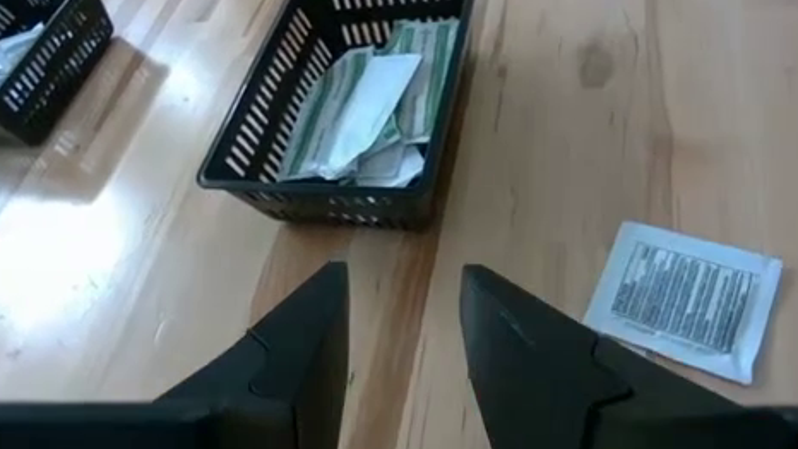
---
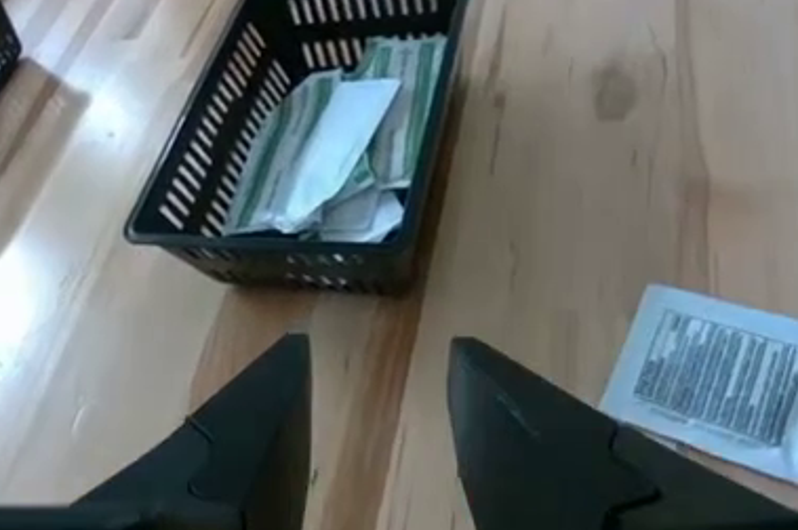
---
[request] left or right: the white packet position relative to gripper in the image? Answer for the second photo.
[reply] Right.
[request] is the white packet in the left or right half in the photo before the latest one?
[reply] Right.
